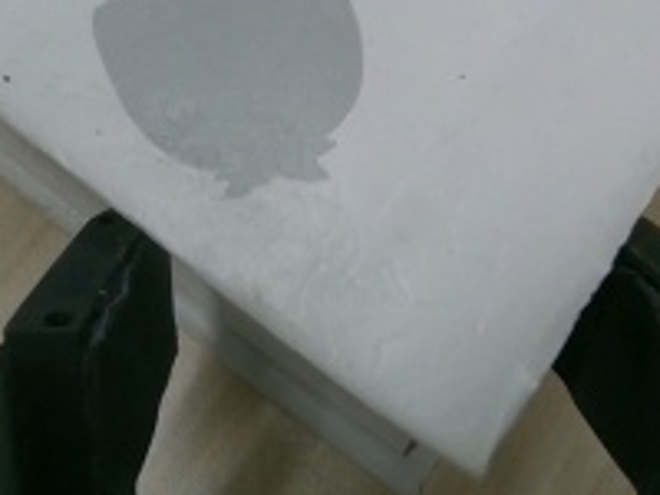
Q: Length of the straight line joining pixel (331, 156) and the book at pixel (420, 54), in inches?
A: 0.7in
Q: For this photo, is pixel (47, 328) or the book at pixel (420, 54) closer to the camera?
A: Pixel (47, 328) is closer to the camera.
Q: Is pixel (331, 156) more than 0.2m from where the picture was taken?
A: No
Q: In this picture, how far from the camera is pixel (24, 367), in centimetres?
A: Its depth is about 6.7cm.
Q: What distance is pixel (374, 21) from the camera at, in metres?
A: Close to 0.089m.
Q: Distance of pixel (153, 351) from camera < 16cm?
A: Yes
